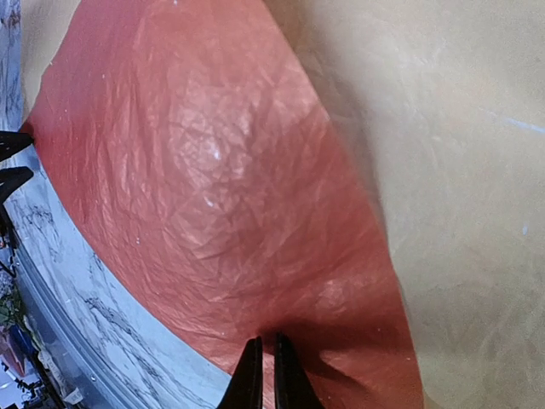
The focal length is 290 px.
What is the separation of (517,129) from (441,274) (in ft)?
0.129

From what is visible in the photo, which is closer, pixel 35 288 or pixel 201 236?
pixel 201 236

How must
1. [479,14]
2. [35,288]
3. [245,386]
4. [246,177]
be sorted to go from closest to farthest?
[479,14], [245,386], [246,177], [35,288]

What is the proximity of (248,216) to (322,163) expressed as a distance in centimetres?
2.8

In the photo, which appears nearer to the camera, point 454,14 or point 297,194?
point 454,14

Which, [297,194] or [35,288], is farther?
[35,288]

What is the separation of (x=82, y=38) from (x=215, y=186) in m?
0.125

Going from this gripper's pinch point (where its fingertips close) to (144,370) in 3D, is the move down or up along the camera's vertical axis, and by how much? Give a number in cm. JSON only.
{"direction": "down", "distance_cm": 6.3}

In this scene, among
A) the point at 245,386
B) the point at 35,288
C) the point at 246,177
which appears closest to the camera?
the point at 245,386

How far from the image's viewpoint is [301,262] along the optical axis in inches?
3.23

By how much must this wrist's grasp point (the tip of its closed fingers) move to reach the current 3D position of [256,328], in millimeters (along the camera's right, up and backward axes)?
(-4, 7, -4)

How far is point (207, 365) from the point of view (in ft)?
0.400

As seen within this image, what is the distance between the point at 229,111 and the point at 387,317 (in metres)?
0.074

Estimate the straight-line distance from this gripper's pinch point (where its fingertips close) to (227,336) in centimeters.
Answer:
2.0

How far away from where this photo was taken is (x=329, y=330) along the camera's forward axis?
0.268ft

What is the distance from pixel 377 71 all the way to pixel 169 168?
7.5 centimetres

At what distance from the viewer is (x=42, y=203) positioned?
0.210 meters

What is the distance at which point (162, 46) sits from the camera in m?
0.092

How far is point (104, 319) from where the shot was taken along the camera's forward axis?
18.1 cm

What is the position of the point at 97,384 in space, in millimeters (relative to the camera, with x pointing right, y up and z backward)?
(-206, -224, -272)

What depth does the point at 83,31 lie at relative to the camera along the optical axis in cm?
12.2

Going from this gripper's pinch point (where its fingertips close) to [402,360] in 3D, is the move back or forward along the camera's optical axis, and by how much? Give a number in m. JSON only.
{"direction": "back", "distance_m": 0.022}

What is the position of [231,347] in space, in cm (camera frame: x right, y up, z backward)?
(-1.4, -5.8, -10.7)

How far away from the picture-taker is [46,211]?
20.7cm

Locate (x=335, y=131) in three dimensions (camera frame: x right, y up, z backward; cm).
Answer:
(1.7, 1.7, -7.0)

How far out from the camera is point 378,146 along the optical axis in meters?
0.065

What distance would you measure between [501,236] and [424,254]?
2.0cm
